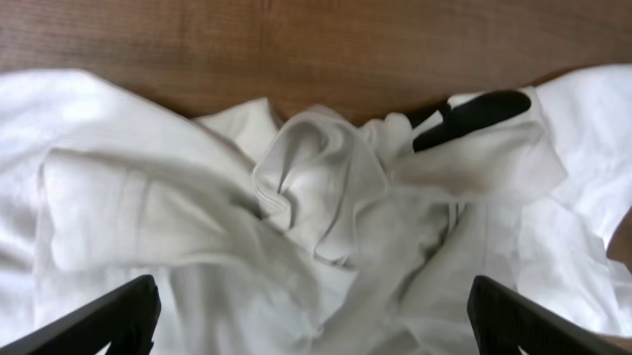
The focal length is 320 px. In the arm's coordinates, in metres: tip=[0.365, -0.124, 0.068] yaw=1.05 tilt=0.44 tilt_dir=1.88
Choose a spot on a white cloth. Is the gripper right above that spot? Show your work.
White cloth: pixel (281, 221)
Spot straight below the gripper: (278, 235)
Gap right in the image: about 0.002 m
Gap up in the image: about 0.007 m
Image right, in the arm's axes = (cos(yaw), sin(yaw)) = (cos(1.05), sin(1.05)) = (0.498, 0.867)
Image up, in the arm's axes = (-sin(yaw), cos(yaw)) = (-0.867, 0.498)
Move = gap right * image right + gap up * image up = 0.002 * (0.498, 0.867) + 0.007 * (-0.867, 0.498) = (-0.005, 0.005) m
New position = tip + move = (0.365, -0.124) + (-0.005, 0.005) = (0.360, -0.119) m
Distance to move = sqrt((-0.005)^2 + 0.005^2) = 0.007 m
Lined up (within 0.02 m)? 0.007 < 0.02, so yes
